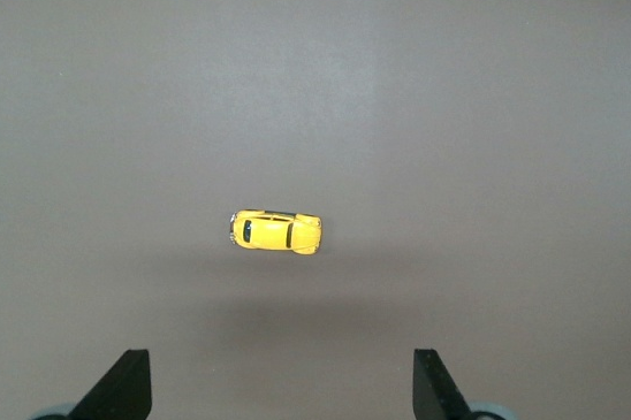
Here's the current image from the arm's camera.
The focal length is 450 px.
**Figure out the distance from the fingertips to the yellow beetle car at (267, 230).**
0.357 m

